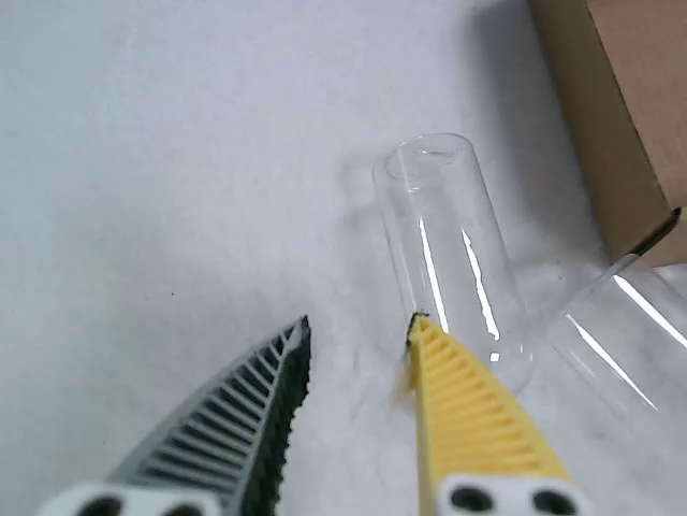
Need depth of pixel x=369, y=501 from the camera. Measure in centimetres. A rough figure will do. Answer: ~17 cm
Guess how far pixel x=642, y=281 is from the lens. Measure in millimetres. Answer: ~185 mm
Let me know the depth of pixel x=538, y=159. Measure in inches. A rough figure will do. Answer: ~8 in
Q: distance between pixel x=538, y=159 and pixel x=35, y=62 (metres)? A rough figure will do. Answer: ~0.29 m
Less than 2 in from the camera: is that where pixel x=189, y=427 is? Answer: no
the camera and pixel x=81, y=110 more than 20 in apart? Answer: no
